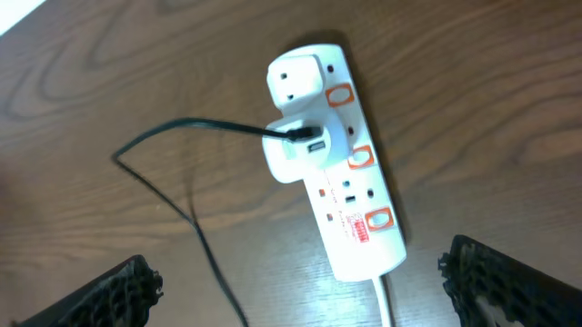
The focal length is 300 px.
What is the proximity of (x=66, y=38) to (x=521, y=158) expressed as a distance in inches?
20.45

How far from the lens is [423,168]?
0.826 feet

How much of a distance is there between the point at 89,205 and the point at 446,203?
435mm

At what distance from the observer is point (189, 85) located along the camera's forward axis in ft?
1.063

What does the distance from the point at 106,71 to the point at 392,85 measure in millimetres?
337

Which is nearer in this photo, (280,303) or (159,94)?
(280,303)

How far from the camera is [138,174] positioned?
365 millimetres

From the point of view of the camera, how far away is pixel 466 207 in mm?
243

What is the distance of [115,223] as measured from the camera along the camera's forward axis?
0.388 meters

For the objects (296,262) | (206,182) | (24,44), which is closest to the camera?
(296,262)

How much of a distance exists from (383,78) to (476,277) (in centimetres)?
20.8

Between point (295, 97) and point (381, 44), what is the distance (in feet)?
0.287

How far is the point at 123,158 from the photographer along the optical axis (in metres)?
0.371

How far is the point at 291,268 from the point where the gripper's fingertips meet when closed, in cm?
22.3

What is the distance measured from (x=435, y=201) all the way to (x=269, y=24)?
0.730 feet

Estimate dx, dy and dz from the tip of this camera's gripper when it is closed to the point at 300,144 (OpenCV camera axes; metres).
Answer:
(0.010, -0.048, 0.132)

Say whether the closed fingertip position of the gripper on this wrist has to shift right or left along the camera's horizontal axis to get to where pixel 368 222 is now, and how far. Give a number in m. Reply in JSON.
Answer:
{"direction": "right", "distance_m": 0.068}

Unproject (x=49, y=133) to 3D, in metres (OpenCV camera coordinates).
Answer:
(-0.338, -0.041, 0.414)

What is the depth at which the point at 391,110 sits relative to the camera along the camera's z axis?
256 mm

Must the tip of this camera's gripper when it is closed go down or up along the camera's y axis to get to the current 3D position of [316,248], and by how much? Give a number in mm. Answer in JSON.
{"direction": "down", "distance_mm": 51}

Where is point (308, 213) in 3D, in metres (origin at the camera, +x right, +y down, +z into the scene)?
(0.020, 0.051, 0.292)

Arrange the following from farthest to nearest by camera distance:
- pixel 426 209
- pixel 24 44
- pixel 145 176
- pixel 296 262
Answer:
pixel 24 44, pixel 145 176, pixel 296 262, pixel 426 209

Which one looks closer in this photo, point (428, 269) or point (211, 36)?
point (428, 269)

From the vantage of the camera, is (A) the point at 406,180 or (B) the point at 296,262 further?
(B) the point at 296,262

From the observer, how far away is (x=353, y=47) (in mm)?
261

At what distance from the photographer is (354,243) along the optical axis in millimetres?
254

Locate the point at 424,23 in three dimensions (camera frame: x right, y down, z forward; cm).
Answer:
(11.1, -11.4, 24.0)
